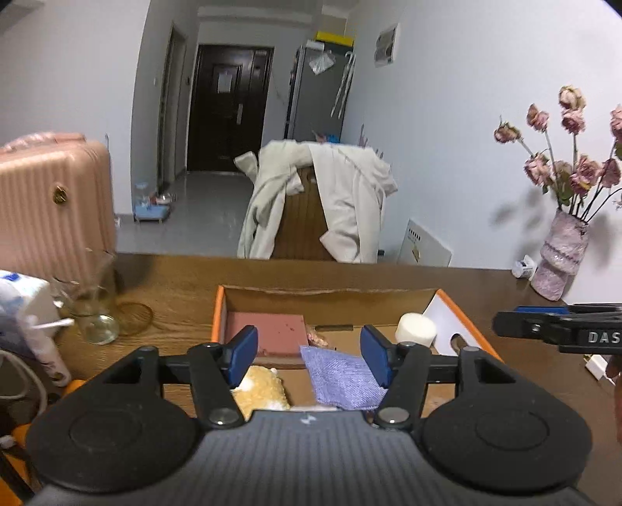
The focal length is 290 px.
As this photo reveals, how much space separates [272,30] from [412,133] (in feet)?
11.307

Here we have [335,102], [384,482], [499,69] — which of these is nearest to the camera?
[384,482]

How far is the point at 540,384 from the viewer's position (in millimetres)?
328

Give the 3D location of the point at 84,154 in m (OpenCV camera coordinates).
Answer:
(-0.309, -0.145, 0.288)

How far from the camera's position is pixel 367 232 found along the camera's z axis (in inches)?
41.71

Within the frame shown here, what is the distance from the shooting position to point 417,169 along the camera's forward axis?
57.64 inches

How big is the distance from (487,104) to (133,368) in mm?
1311

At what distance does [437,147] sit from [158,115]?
2803 mm

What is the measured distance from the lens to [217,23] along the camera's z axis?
3.079 m

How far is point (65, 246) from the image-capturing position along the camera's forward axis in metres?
0.300

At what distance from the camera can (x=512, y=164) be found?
32.08 inches

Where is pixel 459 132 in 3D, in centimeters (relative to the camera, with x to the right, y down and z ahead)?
(67.5, -57.8, 110.2)

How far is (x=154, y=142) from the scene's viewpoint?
263.6 centimetres

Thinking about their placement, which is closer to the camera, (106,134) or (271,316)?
(271,316)

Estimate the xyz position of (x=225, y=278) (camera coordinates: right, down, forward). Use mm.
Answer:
(-147, 30, 492)

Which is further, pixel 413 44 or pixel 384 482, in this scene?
pixel 413 44

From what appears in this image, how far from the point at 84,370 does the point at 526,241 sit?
114.1 centimetres

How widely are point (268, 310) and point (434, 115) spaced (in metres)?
1.395

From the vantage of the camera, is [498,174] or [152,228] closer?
[498,174]

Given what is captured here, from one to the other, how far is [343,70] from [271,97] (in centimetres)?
183.1

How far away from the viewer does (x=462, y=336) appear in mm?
353

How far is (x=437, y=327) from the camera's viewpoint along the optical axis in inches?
15.92

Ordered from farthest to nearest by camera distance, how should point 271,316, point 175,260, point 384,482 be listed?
point 175,260 > point 271,316 > point 384,482
